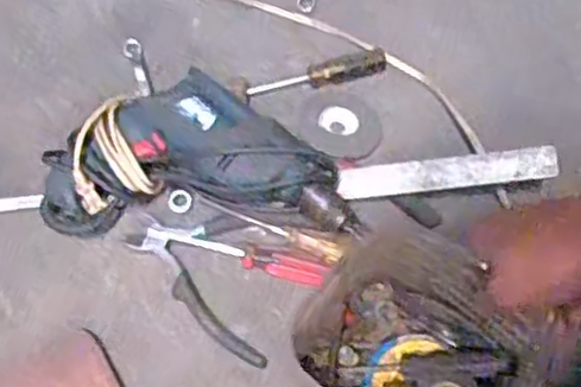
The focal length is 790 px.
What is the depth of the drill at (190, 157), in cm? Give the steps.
Edge pixels: (40, 201), (339, 175)
Real size ≈ 27.6 cm
Apparent size = √((339 - 40)² + (201 - 175)²) = 300 px
Depth = focal length × real size / apparent size = 790 × 27.6 / 300 = 72.7 cm
